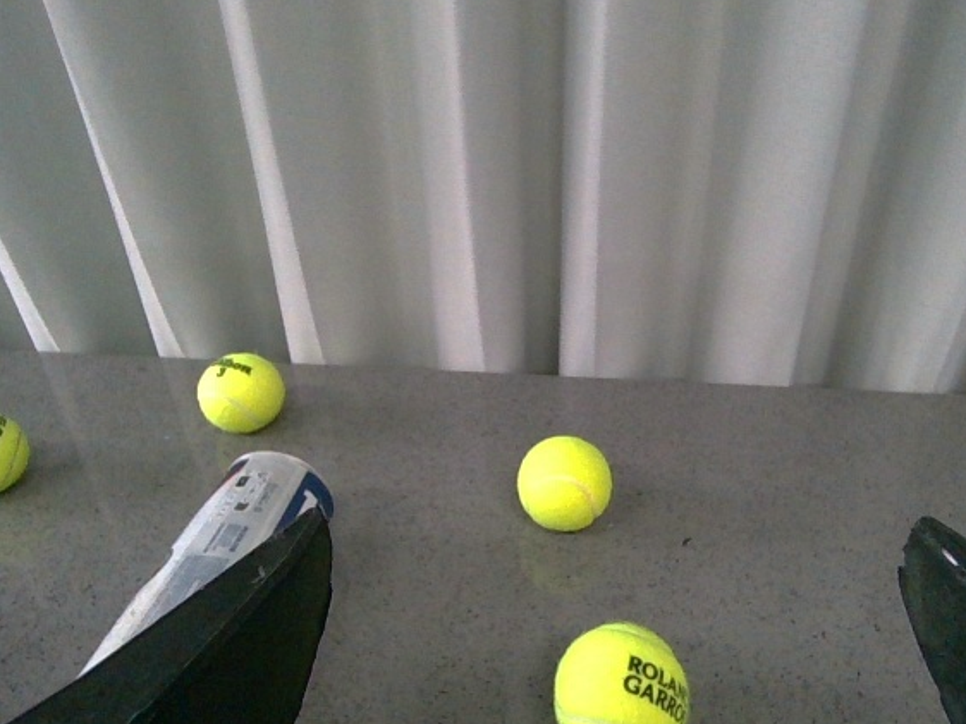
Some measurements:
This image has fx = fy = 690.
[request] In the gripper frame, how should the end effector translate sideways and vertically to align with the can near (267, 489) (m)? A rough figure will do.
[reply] left 0.18 meters / down 0.20 meters
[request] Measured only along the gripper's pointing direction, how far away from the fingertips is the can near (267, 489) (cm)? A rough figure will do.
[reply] 26 centimeters
